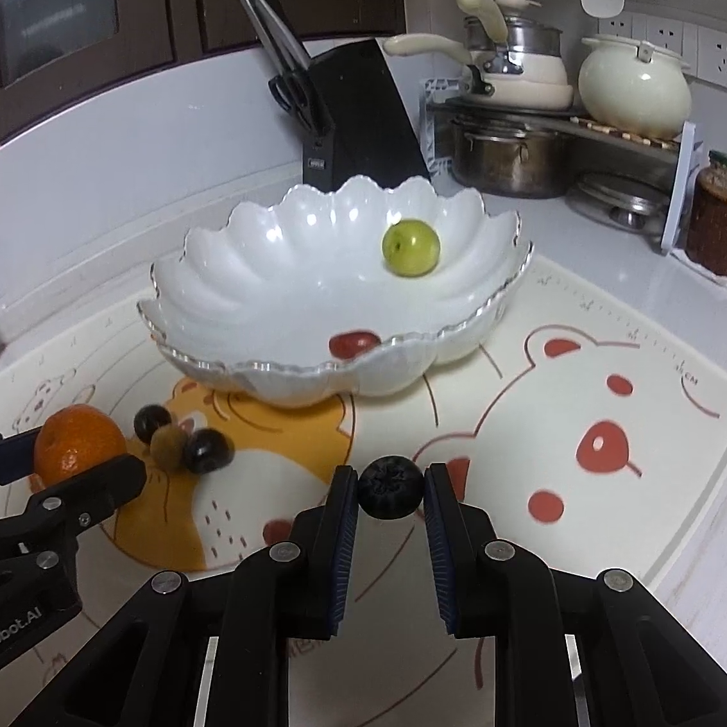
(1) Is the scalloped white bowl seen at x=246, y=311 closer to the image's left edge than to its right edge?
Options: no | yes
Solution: yes
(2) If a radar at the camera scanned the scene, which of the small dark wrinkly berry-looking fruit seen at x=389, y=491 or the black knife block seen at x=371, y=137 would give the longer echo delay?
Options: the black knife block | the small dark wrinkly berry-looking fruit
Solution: the black knife block
